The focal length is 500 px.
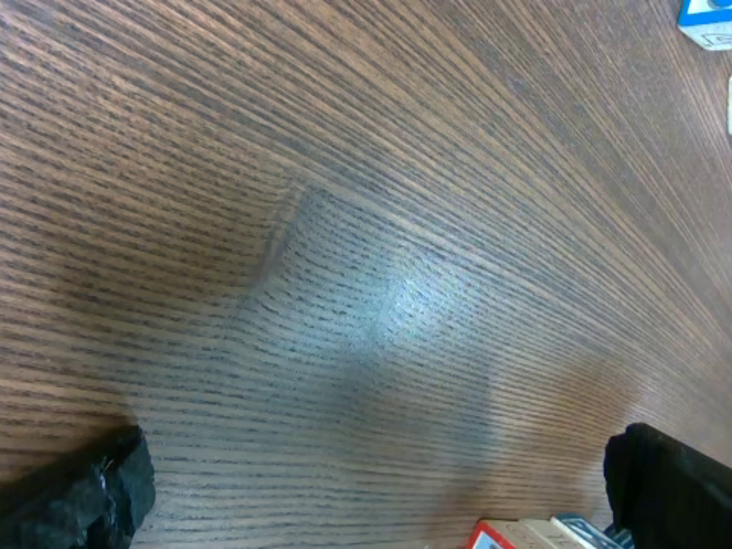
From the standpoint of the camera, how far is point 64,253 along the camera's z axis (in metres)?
0.082

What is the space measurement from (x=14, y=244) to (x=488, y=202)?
0.108 meters

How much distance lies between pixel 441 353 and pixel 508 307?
0.030 meters

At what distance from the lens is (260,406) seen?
113 millimetres

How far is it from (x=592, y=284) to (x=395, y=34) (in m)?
0.124

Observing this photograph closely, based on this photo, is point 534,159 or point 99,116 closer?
point 99,116

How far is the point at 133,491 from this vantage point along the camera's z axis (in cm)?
9.4

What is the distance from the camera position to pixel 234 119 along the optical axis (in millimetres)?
92

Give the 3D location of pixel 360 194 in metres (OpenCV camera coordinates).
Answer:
(-0.001, -0.018, 0.112)

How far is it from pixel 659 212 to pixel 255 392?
0.588 feet

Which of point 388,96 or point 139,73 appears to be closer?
point 139,73

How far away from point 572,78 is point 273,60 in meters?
0.095

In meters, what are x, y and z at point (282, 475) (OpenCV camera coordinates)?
(-0.020, 0.049, 0.122)

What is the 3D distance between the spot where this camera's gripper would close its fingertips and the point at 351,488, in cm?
5.0

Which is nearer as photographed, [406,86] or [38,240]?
[38,240]

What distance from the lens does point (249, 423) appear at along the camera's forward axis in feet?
0.368

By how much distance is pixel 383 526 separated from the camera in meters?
0.151

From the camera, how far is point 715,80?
0.199 metres

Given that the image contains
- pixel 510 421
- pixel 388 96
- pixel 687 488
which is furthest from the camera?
pixel 510 421

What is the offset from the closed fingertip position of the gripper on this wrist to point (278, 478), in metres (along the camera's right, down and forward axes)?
(-0.024, 0.016, 0.027)

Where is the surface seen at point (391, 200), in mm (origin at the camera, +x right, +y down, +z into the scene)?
(6, -18, 118)

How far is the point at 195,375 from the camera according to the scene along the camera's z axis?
0.333ft

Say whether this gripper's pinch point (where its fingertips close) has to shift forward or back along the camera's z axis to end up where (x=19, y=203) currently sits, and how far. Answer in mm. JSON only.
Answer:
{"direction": "back", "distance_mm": 18}

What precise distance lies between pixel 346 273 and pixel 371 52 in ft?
0.159

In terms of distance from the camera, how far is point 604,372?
0.694 ft

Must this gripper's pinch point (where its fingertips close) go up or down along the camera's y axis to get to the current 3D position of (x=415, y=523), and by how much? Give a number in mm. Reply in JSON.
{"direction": "down", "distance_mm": 48}

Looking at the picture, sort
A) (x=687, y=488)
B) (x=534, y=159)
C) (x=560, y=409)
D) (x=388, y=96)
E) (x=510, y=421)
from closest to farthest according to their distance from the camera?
(x=687, y=488) → (x=388, y=96) → (x=534, y=159) → (x=510, y=421) → (x=560, y=409)
